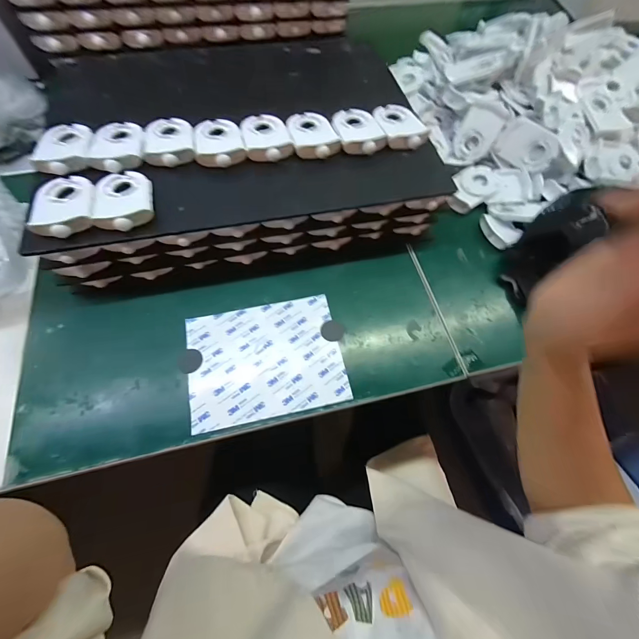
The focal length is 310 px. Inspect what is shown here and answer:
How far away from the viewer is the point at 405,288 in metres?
0.417

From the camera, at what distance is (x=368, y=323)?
0.393 metres

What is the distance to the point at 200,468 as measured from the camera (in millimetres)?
516

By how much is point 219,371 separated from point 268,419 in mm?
79

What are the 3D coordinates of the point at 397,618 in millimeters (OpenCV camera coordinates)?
(57, 218, 230)

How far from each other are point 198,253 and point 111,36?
41.6cm

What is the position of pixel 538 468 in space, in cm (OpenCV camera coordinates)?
(20.0, 13.6, 28.8)

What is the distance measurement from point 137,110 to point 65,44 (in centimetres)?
21.3

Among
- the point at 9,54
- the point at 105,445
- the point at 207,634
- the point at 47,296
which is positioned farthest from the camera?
the point at 9,54

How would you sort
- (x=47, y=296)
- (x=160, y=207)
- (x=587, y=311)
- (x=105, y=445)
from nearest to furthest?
(x=587, y=311) < (x=105, y=445) < (x=160, y=207) < (x=47, y=296)

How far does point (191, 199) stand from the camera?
36.3 centimetres

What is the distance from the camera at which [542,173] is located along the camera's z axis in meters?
0.493

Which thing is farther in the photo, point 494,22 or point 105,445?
point 494,22

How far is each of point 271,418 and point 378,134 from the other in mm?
371

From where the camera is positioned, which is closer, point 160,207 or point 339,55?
point 160,207

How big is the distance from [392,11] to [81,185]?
1.720 meters

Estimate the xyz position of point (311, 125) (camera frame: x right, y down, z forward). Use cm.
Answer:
(-1.1, -25.8, 42.0)

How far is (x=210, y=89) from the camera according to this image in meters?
0.460

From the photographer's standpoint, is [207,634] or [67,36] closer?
[207,634]

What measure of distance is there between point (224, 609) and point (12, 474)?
0.784 feet

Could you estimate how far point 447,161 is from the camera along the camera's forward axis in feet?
1.659

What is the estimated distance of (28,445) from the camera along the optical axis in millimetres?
316

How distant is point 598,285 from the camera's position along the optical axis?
0.183 m
